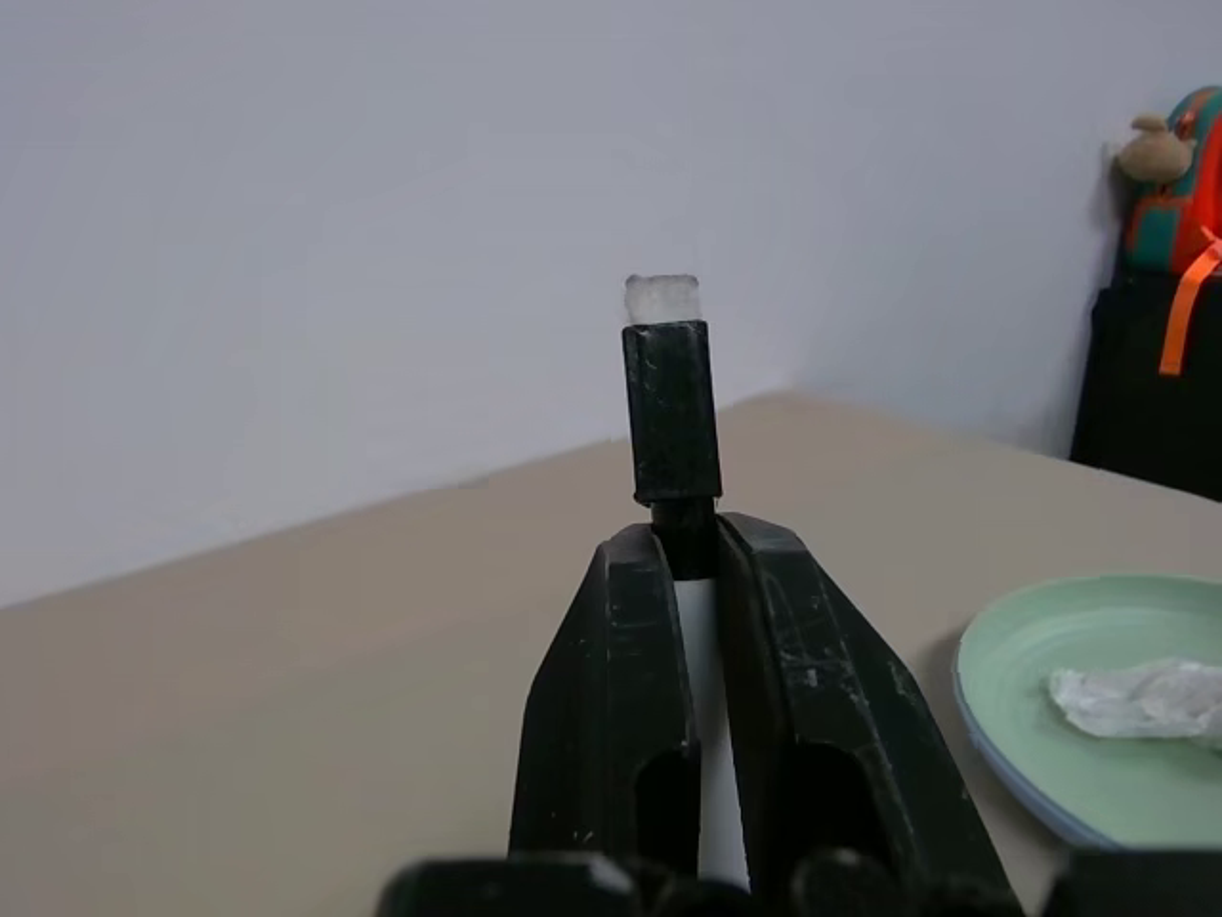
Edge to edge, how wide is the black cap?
0.011 metres
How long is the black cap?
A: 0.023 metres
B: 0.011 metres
A
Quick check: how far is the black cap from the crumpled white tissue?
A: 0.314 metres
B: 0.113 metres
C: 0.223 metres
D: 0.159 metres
A
